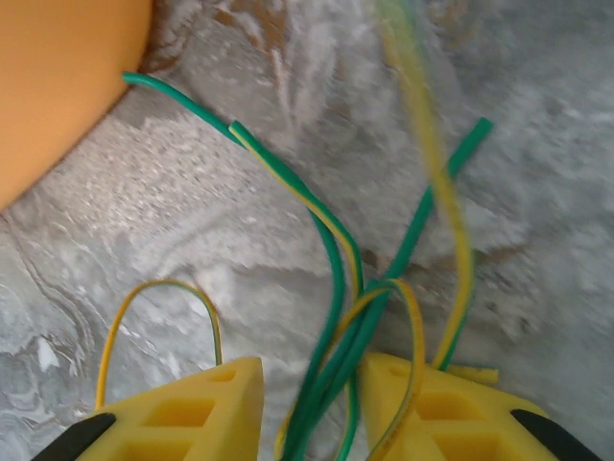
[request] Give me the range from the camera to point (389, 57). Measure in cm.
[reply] The depth is 8.6 centimeters.
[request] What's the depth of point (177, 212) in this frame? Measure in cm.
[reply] That's 13.0 centimeters.
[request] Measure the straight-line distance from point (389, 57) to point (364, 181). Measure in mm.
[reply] Around 29 millimeters, point to point.
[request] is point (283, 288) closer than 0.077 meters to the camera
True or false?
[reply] False.
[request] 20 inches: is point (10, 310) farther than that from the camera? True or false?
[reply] False.
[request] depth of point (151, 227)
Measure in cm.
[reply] 13.8 centimeters.
